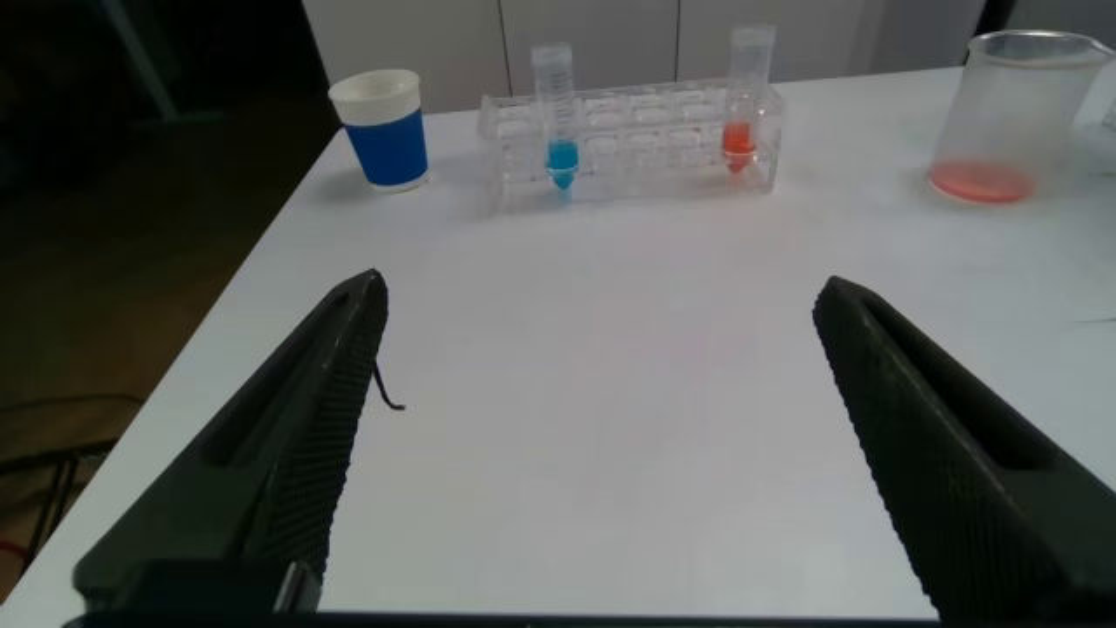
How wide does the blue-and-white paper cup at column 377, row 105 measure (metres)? 0.063 m
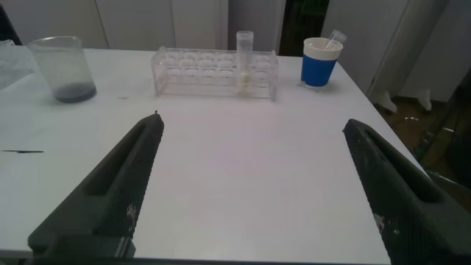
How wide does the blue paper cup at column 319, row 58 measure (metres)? 0.066 m
